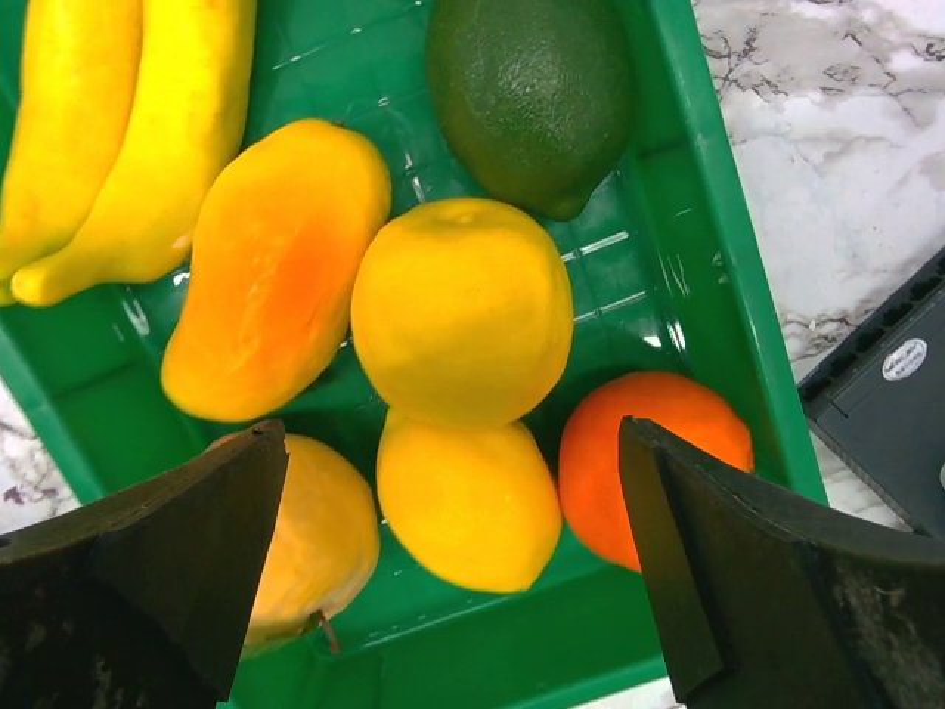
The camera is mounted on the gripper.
depth reading for the orange fruit seen at (674, 402)	202 millimeters
sideways move to the orange fruit seen at (674, 402)	75 millimeters right
the green tray seen at (660, 251) lateral position vs fingertips	82 millimeters right
forward end effector travel left to the lemon seen at (467, 495)	11 millimeters
the green tray seen at (660, 251) along-axis offset from fingertips	105 millimeters
